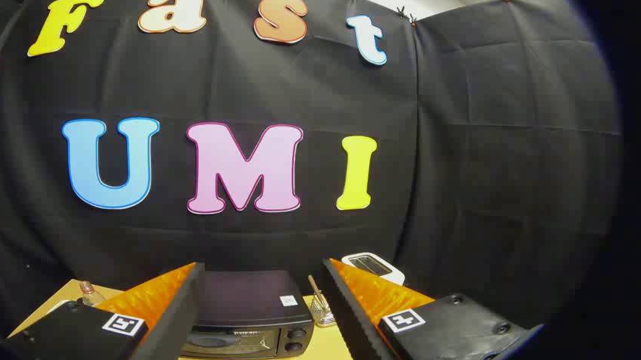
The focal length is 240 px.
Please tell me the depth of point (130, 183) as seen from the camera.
554 millimeters.
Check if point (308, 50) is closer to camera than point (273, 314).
No.
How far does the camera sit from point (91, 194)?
Somewhere near 495 millimeters.
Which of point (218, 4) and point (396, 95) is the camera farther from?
Point (396, 95) lies farther out.
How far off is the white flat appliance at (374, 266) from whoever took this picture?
Roughly 743 millimeters.
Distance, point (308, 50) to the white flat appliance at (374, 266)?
That's roughly 869 millimeters.
